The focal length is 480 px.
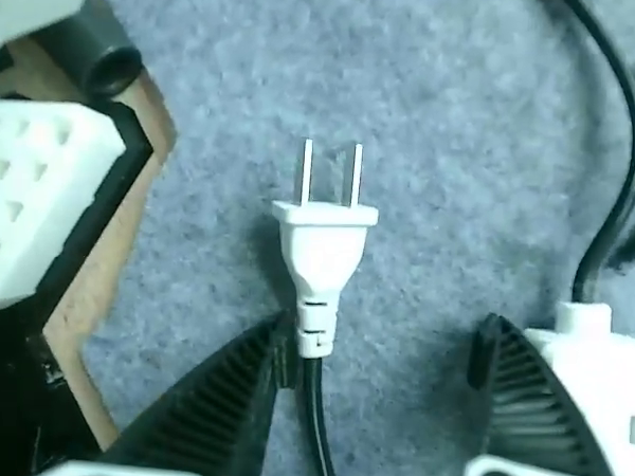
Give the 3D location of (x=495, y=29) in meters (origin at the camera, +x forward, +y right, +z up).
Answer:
(0.115, 0.043, 0.051)

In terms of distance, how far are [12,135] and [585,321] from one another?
140 millimetres

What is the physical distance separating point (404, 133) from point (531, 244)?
0.137ft

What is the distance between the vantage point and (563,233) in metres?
0.12

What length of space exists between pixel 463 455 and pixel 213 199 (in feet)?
0.30

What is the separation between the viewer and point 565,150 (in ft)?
0.38

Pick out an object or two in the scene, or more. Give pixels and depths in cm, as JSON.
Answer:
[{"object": "loose white two-prong plug", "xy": [323, 245], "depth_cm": 11.3}, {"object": "white outlet socket", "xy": [593, 346], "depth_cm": 10.8}]

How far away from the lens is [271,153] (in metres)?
0.12

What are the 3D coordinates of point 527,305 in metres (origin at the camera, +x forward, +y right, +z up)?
(0.117, 0.052, -0.017)

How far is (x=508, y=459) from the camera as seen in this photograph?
0.08 metres

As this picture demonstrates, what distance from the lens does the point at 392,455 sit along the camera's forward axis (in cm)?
12.1

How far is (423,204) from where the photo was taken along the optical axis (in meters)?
0.12

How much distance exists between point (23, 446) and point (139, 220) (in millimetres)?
70

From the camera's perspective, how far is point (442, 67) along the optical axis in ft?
0.38

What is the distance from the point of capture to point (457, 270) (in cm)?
11.8

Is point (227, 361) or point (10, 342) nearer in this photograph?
point (227, 361)

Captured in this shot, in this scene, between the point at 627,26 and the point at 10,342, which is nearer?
the point at 627,26
